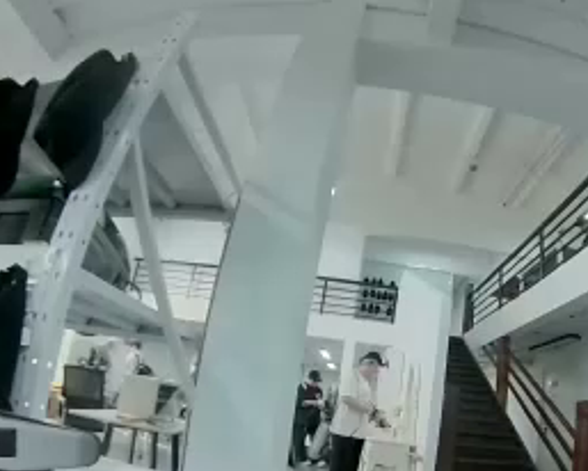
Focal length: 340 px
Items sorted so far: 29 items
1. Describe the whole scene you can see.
The view is tilted up inside a bright, white, high-ceilinged room with a large pale pillar in the middle and a metal rack holding dark objects on the left. People are standing in the background, one of them in a white top and dark cap. On the right, a dark staircase rises beside an upper level with dark railings.
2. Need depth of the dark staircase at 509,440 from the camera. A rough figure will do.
Roughly 2.9 m.
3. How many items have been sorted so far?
29 items
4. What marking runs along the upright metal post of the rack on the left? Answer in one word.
Holes
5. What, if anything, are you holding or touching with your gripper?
Nothing that can be seen
